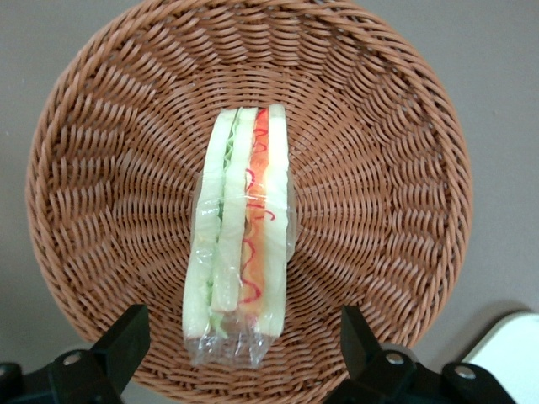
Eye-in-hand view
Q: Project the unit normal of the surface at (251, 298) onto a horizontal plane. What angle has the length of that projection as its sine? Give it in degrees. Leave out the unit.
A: 28
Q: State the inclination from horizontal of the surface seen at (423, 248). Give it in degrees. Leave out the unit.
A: 63
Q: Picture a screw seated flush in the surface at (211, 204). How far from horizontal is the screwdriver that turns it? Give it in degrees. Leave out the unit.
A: 54
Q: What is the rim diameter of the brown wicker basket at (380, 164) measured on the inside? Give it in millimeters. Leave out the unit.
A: 273
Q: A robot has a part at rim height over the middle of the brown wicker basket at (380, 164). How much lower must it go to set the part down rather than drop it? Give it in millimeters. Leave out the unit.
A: 47
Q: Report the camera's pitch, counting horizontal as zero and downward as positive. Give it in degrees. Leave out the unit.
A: 81
